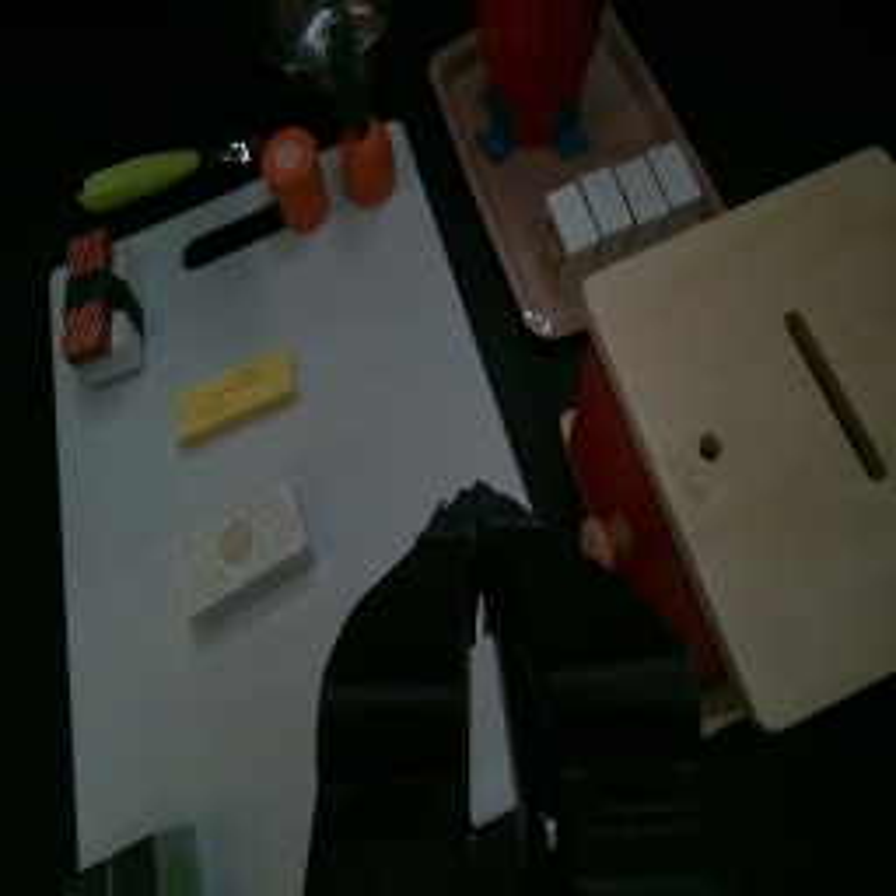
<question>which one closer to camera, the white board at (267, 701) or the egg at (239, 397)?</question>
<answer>white board</answer>
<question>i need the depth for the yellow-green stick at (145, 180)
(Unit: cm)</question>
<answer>39.6</answer>
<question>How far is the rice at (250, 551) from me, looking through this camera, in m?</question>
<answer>0.292</answer>
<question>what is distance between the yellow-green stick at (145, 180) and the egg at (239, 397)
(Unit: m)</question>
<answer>0.166</answer>
